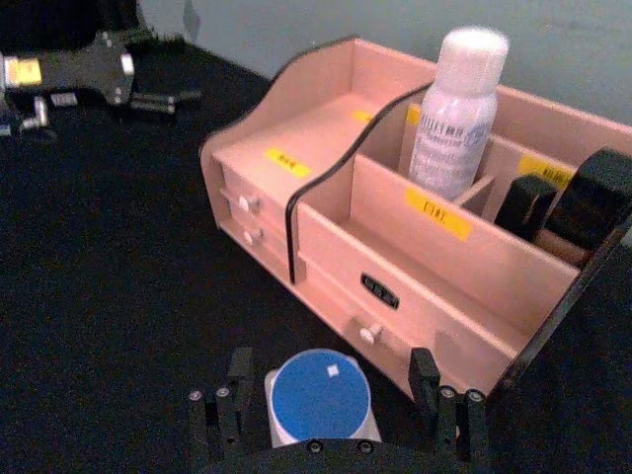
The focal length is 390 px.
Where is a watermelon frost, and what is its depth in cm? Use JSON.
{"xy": [318, 403], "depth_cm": 20.4}
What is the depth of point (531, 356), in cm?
17.7
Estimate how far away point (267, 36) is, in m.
0.606
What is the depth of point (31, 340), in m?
0.294
